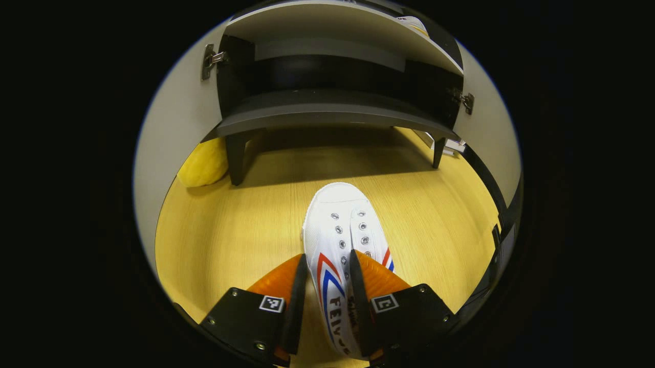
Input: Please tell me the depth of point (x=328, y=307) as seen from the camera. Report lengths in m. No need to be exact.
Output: 0.11 m
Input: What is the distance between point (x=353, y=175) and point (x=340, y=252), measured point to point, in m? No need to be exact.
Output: 0.18 m
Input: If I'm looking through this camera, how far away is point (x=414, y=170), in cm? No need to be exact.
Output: 31 cm
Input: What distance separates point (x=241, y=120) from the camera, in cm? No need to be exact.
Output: 16 cm
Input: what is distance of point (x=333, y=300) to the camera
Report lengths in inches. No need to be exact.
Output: 4 in
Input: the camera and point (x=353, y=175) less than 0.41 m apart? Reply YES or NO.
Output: YES
